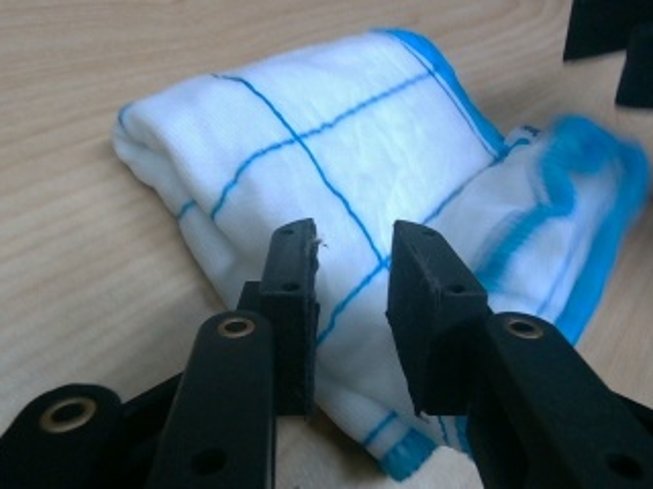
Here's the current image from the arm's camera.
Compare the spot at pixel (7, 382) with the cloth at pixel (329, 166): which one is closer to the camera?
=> spot at pixel (7, 382)
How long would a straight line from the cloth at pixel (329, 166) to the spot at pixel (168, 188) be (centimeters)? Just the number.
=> 4.9
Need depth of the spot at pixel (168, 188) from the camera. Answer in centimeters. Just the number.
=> 13.1
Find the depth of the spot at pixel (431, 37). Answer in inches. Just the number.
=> 10.2
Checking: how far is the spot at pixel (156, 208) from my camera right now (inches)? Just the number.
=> 5.3
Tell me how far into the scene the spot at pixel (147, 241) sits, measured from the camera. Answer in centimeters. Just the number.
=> 12.9
